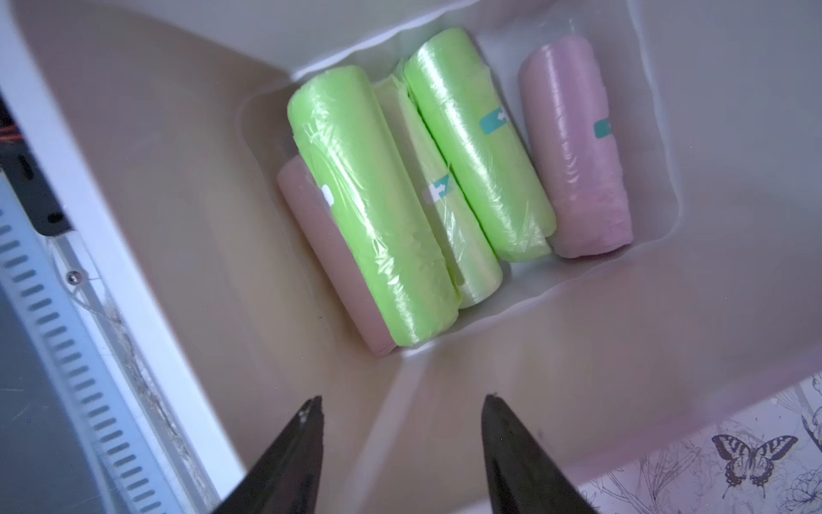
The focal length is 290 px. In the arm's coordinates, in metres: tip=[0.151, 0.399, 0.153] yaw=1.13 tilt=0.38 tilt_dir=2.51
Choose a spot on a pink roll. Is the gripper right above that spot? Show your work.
Pink roll: pixel (326, 240)
Where the gripper would land: (397, 343)
Offset right in the picture ≈ -0.043 m
Offset up in the picture ≈ 0.049 m
Picture right, in the arm's axes = (cos(yaw), sin(yaw)) = (cos(1.13), sin(1.13)) = (0.427, 0.904)
Picture up, in the arm's axes = (-sin(yaw), cos(yaw)) = (-0.904, 0.427)
Move = offset right * picture right + offset up * picture up = -0.043 * (0.427, 0.904) + 0.049 * (-0.904, 0.427) = (-0.063, -0.018) m
Target = tip + move = (0.151, 0.399) + (-0.063, -0.018) = (0.088, 0.381) m
Length of the move = sqrt((-0.063)^2 + (-0.018)^2) = 0.066 m
Lined up (within 0.02 m)? 0.066 >= 0.02, so no
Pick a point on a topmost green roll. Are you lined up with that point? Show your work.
Topmost green roll: pixel (373, 213)
Where the gripper would land: (397, 343)
Offset right in the picture ≈ -0.013 m
Offset up in the picture ≈ 0.065 m
Picture right, in the arm's axes = (cos(yaw), sin(yaw)) = (cos(1.13), sin(1.13)) = (0.427, 0.904)
Picture up, in the arm's axes = (-sin(yaw), cos(yaw)) = (-0.904, 0.427)
Move = offset right * picture right + offset up * picture up = -0.013 * (0.427, 0.904) + 0.065 * (-0.904, 0.427) = (-0.064, 0.016) m
Target = tip + move = (0.151, 0.399) + (-0.064, 0.016) = (0.087, 0.415) m
Length of the move = sqrt((-0.064)^2 + 0.016^2) = 0.066 m
Lined up (within 0.02 m)? 0.066 >= 0.02, so no
